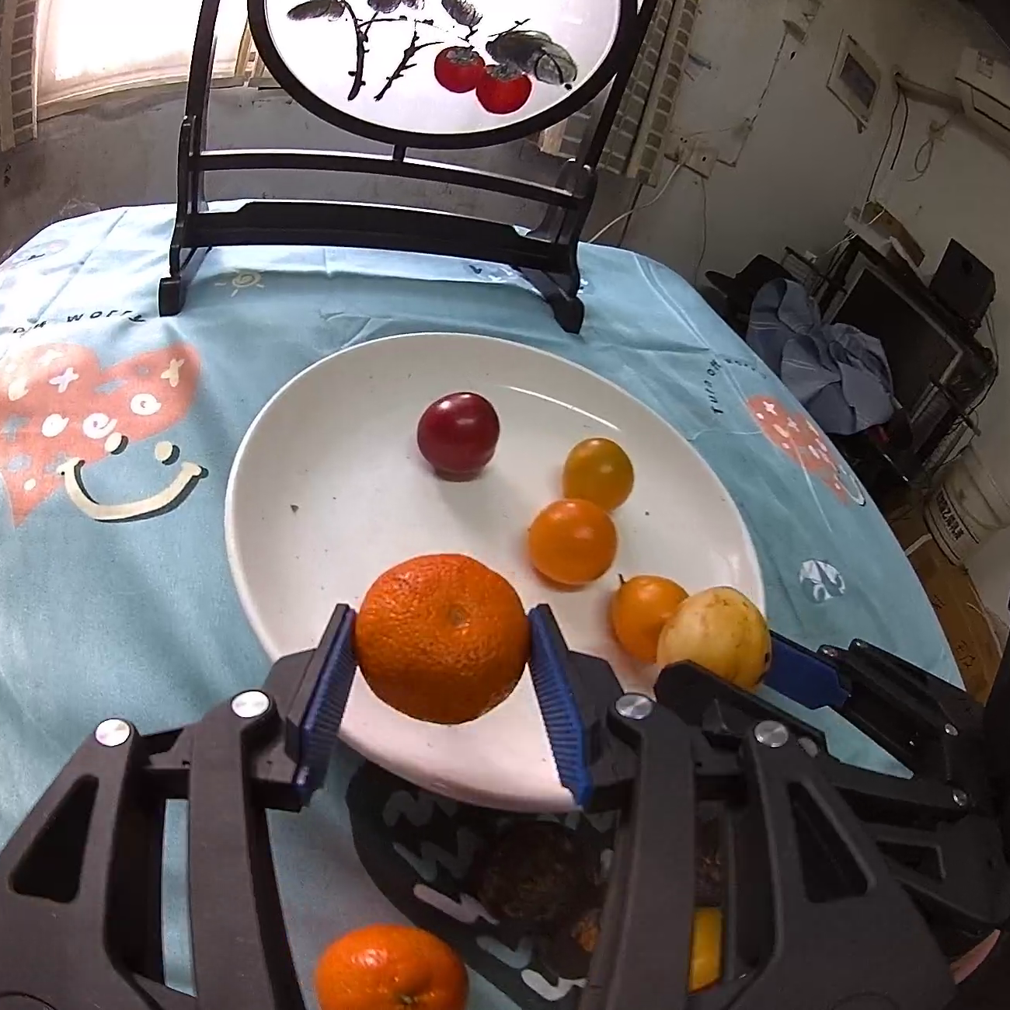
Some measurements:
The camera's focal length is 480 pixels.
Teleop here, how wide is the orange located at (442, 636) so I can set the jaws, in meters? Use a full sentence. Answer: The orange located at (442, 636) has a width of 0.041 meters.
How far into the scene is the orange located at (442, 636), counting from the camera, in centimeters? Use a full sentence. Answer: The z-distance from the camera to the orange located at (442, 636) is 10.3 centimeters.
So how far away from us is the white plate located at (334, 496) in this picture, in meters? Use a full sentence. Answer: Looking through the camera, the white plate located at (334, 496) is about 0.215 meters away.
